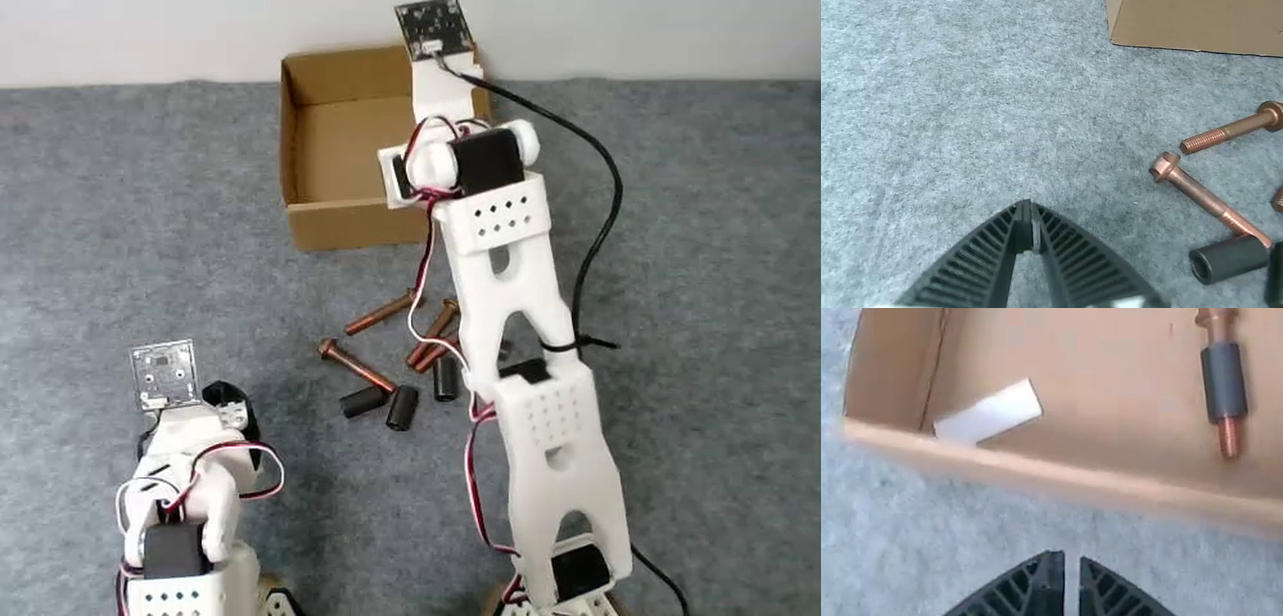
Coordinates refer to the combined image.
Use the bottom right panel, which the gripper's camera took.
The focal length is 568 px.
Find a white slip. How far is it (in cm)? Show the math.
Location: (987, 413)
Edges: (979, 401), (995, 435)
Size in the image = √((995 - 979)² + (435 - 401)²) = 38 px
Physical size ≈ 1.8 cm
Depth = focal length · physical size / size in the image = 568 · 1.8 / 38 = 26.9 cm
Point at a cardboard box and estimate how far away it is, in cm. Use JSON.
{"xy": [1074, 484], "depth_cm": 19.6}
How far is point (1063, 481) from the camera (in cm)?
19.6
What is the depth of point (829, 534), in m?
0.265
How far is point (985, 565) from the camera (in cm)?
26.0
